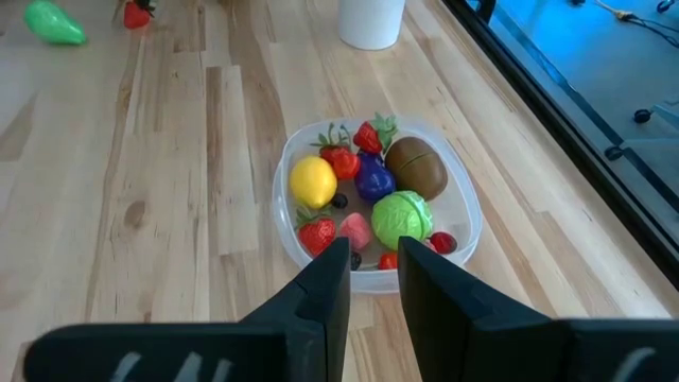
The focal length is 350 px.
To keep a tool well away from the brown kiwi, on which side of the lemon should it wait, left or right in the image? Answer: left
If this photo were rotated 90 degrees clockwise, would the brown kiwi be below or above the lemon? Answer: below
